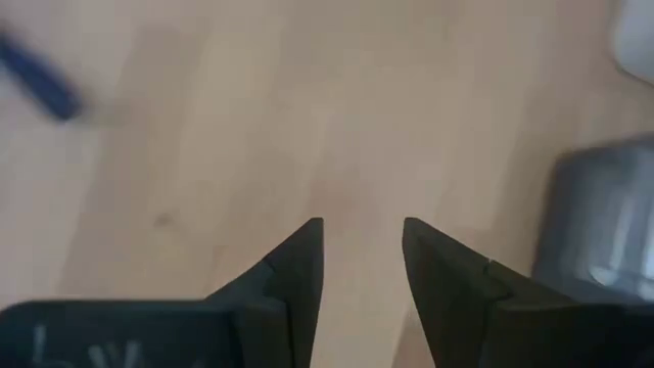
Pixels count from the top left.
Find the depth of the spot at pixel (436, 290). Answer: about 7.9cm
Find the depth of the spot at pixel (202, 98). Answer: about 22.2cm
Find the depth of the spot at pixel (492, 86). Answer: about 24.5cm
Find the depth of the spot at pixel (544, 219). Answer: about 25.2cm
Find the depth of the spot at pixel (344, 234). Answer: about 23.5cm
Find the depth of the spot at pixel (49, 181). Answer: about 21.2cm
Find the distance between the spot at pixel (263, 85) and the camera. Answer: about 22.6cm
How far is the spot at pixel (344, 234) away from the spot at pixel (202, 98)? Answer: about 13.4cm
